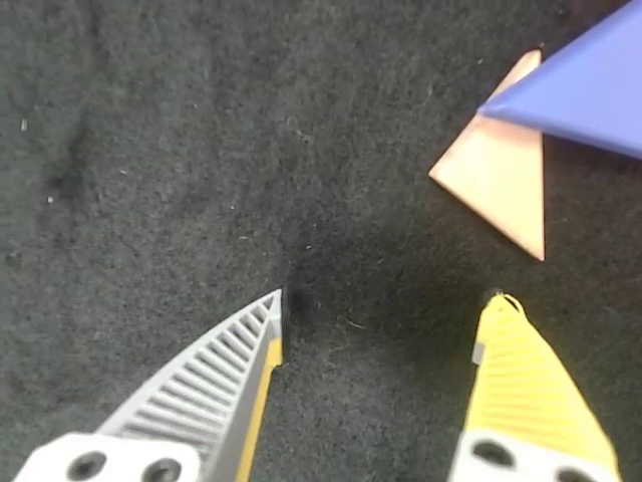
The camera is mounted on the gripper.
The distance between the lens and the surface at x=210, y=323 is 0.13m.
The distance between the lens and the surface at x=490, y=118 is 0.11m.
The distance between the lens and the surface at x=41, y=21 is 0.11m.
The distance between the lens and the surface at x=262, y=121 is 0.11m.
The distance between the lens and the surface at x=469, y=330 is 0.13m.
